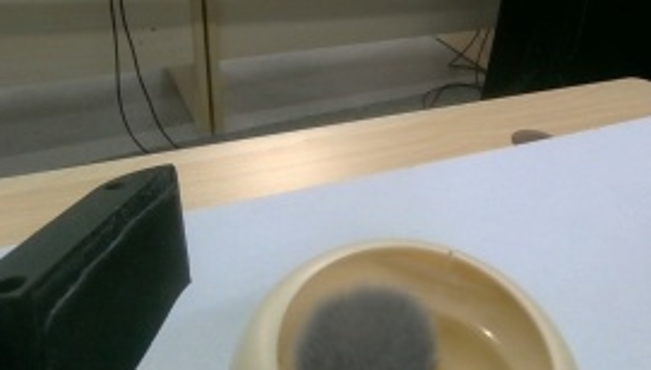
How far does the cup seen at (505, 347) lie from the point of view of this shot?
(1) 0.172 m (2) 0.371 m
1

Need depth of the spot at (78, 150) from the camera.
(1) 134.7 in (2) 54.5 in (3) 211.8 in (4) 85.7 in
2

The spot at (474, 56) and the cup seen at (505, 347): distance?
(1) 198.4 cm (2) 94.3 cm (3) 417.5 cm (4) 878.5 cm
1

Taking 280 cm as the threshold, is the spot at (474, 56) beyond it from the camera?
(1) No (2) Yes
1

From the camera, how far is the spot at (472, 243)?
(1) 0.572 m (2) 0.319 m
2

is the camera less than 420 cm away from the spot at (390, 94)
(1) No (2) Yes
2

